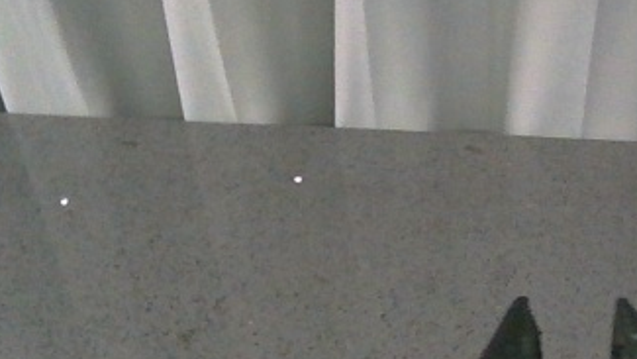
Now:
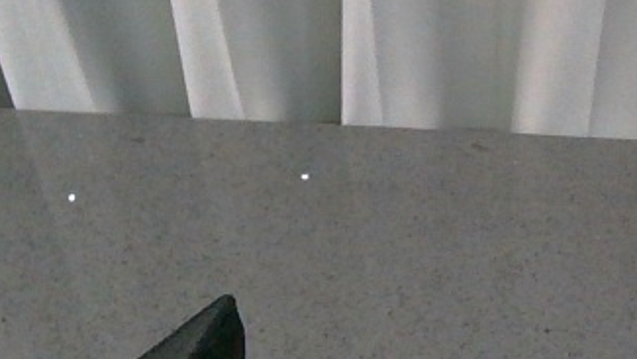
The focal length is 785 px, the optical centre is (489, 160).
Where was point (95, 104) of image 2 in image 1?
[87, 109]
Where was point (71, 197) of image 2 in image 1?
[64, 200]
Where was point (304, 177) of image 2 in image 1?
[297, 180]
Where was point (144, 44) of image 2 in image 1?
[136, 47]
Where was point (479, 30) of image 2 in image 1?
[472, 32]
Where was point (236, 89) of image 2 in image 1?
[229, 92]
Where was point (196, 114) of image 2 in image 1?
[189, 117]
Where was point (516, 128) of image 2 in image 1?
[509, 130]
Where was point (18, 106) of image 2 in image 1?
[10, 111]
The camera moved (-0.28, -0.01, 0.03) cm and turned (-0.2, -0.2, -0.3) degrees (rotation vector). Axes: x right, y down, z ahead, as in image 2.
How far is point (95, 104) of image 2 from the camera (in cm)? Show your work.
Match in image 1: (87, 109)
Lens distortion: small
Corrected for the turn = (87, 109) rotated by (0.2, 0.2, 0.3) degrees = (91, 104)
Parallax in x = 91 - 95 = -4 px, too small to triangulate
Estimated depth ≈ 68.0 cm
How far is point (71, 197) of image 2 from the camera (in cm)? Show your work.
Match in image 1: (64, 200)
Lens distortion: small
Corrected for the turn = (64, 200) rotated by (0.2, 0.2, 0.3) degrees = (67, 195)
Parallax in x = 67 - 71 = -4 px, too small to triangulate
Estimated depth ≈ 57.9 cm
